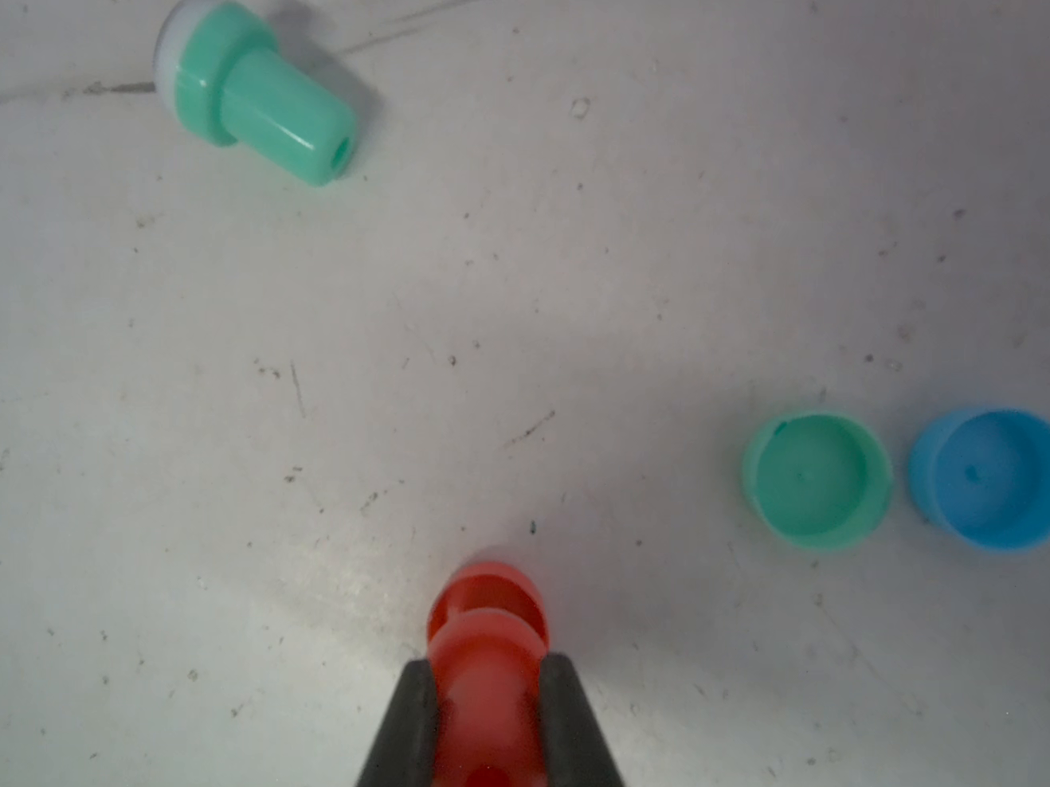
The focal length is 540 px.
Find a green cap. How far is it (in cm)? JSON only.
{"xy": [234, 92], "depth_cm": 10.6}
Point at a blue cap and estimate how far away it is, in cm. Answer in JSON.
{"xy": [994, 464], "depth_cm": 10.8}
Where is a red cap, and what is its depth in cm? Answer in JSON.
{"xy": [489, 640], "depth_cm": 9.2}
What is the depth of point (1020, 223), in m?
0.109
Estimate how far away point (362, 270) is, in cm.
12.5
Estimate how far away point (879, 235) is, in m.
0.112
